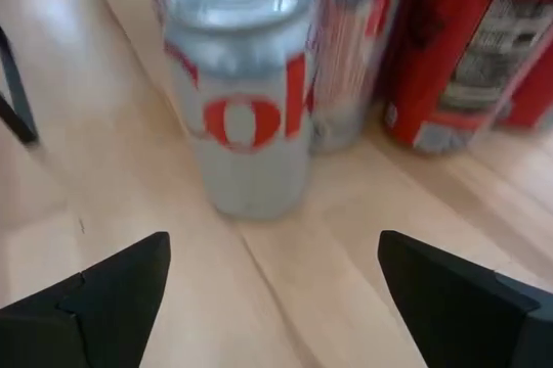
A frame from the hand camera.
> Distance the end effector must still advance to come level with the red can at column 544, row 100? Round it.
4 in
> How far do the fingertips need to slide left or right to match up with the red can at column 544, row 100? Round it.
right: 7 in
